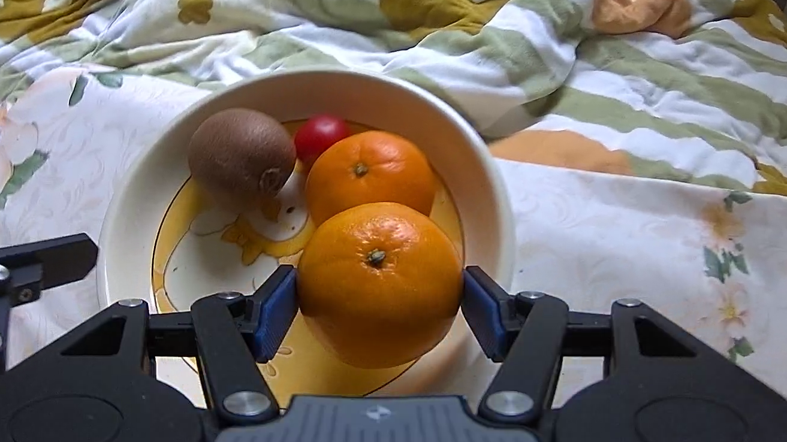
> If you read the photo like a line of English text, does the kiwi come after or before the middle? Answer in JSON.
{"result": "before"}
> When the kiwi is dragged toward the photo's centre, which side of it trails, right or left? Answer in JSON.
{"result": "left"}
